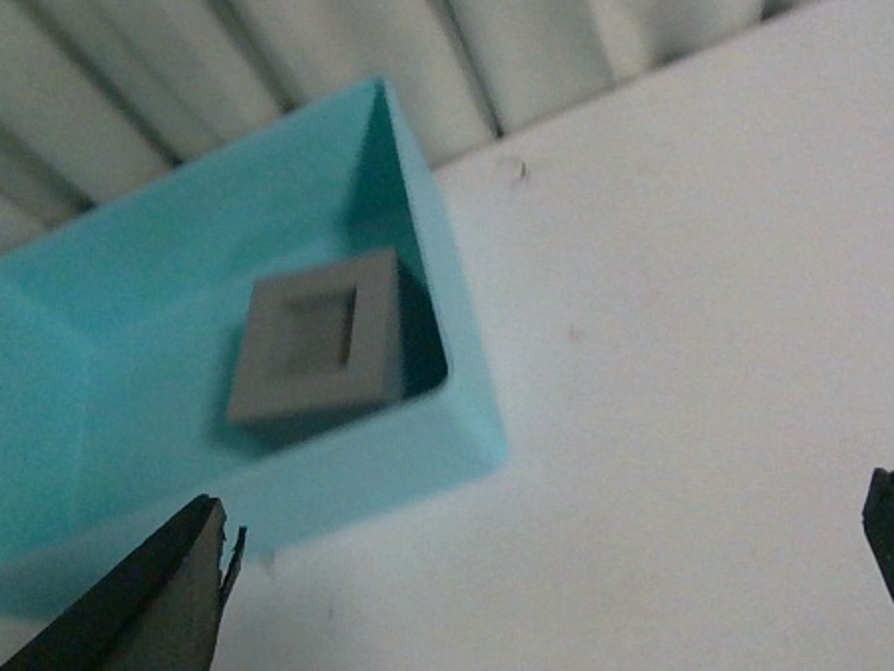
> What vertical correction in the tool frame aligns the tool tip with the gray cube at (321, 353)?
The gripper should go 0.154 m down.
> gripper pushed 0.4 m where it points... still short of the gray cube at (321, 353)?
no
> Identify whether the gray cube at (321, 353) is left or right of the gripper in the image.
It's left for the gray cube at (321, 353).
